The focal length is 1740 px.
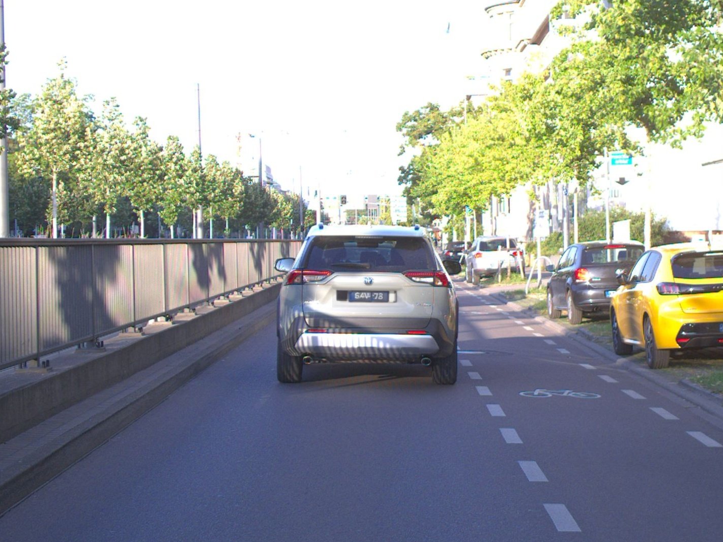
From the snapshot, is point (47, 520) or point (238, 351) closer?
point (47, 520)

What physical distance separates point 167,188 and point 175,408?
55.7 meters

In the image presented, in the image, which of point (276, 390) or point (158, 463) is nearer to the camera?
point (158, 463)

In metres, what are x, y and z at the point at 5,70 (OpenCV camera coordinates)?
(-8.28, -4.64, 40.72)

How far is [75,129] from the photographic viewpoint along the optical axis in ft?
166

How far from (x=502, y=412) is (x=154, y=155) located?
5599 centimetres

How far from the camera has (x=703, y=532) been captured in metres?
9.22

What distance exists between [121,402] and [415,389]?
4.10m

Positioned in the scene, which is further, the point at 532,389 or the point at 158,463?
the point at 532,389

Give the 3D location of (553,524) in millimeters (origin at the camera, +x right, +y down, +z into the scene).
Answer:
(1042, 1368, 9465)

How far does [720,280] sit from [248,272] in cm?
1132

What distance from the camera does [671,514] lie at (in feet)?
32.6

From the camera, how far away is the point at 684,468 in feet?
38.8

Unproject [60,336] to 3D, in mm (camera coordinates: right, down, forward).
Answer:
(-2350, 513, 13666)

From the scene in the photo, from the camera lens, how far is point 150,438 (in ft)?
43.0

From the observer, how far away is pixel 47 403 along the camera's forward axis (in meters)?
12.2

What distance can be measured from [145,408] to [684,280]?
26.9 ft

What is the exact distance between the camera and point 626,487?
36.2 feet

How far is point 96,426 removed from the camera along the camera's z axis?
41.3 ft

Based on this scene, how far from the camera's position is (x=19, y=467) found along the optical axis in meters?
10.3

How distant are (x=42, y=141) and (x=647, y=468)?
41.0 metres

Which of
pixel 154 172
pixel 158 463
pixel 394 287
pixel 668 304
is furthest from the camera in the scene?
pixel 154 172

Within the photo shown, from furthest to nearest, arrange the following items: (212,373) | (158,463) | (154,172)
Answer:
1. (154,172)
2. (212,373)
3. (158,463)
